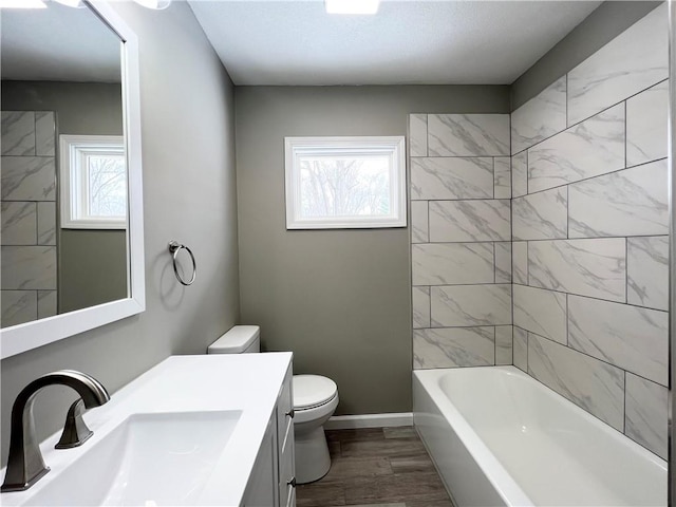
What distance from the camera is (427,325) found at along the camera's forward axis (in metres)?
2.60

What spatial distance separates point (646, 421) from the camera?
5.00 feet

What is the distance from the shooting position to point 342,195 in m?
2.68

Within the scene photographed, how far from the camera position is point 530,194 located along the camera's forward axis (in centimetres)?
237

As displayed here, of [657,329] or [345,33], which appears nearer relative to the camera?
[657,329]

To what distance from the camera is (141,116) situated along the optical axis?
1.23 metres

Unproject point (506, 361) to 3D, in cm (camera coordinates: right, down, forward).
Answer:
(129, 83, 265)

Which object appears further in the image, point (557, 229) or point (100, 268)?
point (557, 229)

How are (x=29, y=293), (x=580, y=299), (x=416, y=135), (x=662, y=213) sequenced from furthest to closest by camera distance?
1. (x=416, y=135)
2. (x=580, y=299)
3. (x=662, y=213)
4. (x=29, y=293)

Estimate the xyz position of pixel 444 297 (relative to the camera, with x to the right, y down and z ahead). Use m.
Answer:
(0.80, 0.33, 2.60)

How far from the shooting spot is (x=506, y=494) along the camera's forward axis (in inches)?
50.1

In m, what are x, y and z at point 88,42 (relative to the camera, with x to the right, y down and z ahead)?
(-0.72, -0.61, 0.99)

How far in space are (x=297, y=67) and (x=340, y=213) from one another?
1049mm

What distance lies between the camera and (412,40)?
6.75 ft

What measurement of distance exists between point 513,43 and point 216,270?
2.28m

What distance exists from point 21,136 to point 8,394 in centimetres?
55

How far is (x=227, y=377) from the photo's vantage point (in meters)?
1.18

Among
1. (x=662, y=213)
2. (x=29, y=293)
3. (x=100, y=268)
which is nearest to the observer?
(x=29, y=293)

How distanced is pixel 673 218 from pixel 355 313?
86.2 inches

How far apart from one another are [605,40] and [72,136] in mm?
2325

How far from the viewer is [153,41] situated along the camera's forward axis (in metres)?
1.35

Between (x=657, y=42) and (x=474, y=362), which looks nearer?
(x=657, y=42)

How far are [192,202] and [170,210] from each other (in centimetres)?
26
